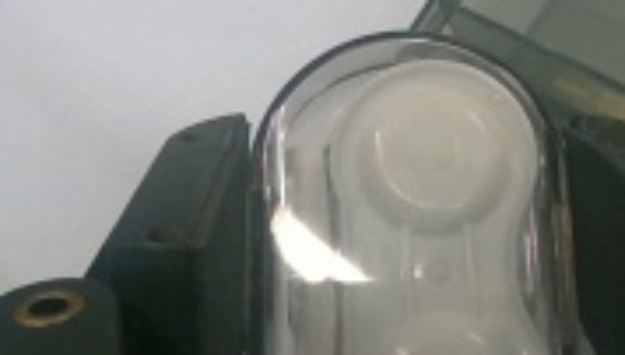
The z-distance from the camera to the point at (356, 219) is 3 inches.
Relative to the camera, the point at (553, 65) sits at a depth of 7 inches.
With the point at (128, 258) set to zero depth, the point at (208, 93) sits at 5 inches.
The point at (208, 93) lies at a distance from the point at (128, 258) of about 6 inches.
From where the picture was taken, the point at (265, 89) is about 8 inches away.
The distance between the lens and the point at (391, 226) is 3 inches.
